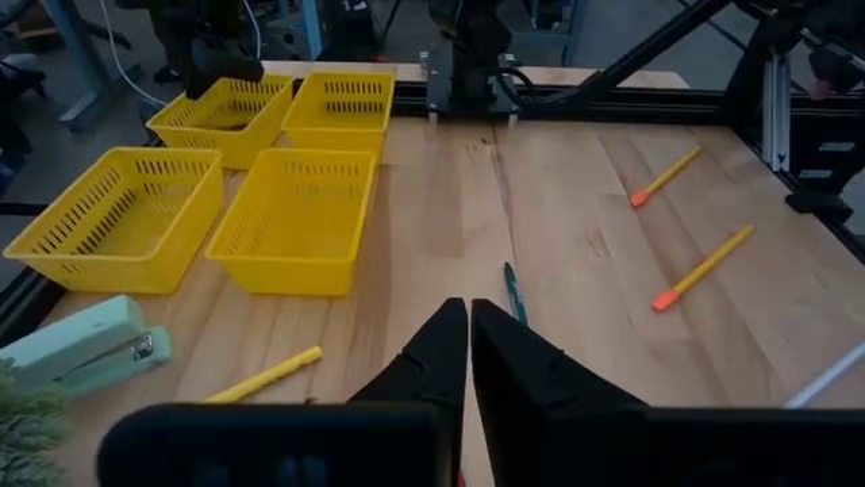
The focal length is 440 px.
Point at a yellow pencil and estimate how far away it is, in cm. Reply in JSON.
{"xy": [671, 295], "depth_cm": 37.6}
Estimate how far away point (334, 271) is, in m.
0.34
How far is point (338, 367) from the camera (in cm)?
32.3
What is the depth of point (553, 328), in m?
0.35
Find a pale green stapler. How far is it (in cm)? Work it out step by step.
Location: (91, 351)
Edges: (71, 315), (102, 387)
Apparent span = sqrt((102 - 71)^2 + (387 - 315)^2) = 78 px
Physical span ≈ 5.5 cm
Distance = focal length * physical span / apparent span = 440 * 5.5 / 78 = 31.0 cm
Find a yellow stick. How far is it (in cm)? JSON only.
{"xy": [257, 383], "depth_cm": 30.5}
